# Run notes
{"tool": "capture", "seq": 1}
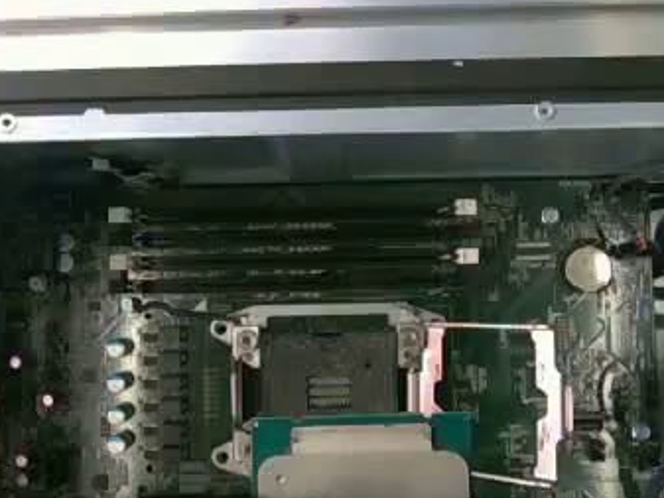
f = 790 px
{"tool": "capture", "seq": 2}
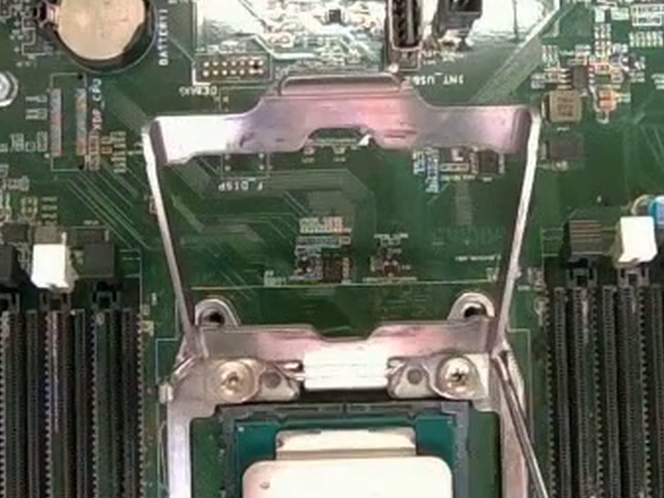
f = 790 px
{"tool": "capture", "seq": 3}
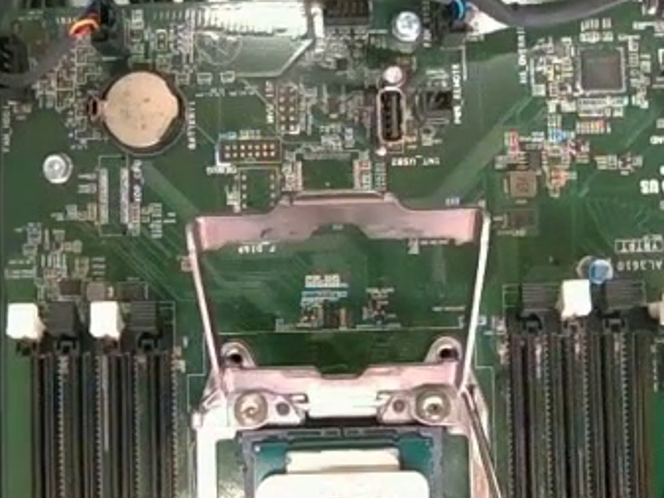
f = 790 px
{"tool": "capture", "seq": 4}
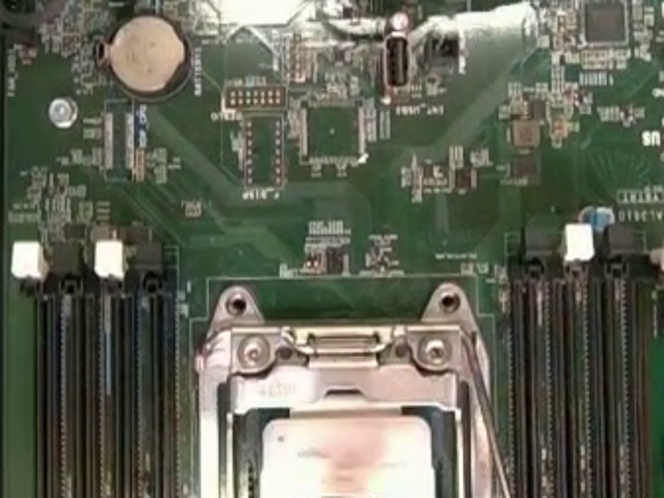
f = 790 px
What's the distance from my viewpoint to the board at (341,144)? approx. 20.8 cm
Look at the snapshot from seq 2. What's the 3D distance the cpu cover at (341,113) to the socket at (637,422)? approx. 9.0 cm
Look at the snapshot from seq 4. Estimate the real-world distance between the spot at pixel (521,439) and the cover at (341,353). approx. 5.2 cm
